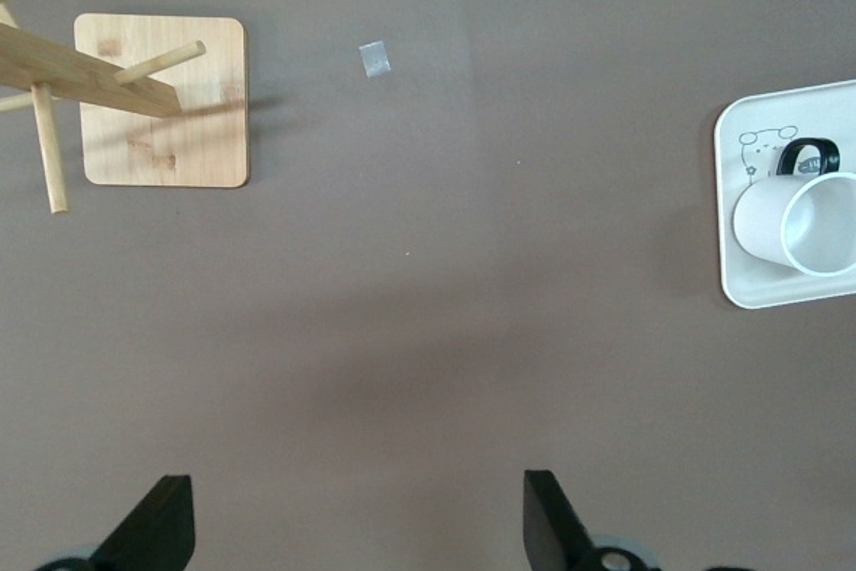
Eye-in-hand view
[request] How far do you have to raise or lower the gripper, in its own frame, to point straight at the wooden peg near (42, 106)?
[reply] Move 14.6cm up.
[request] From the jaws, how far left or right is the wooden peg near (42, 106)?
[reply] My estimate is 20.1cm to the left.
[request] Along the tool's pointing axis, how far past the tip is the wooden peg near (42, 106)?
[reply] 18.0cm or so.
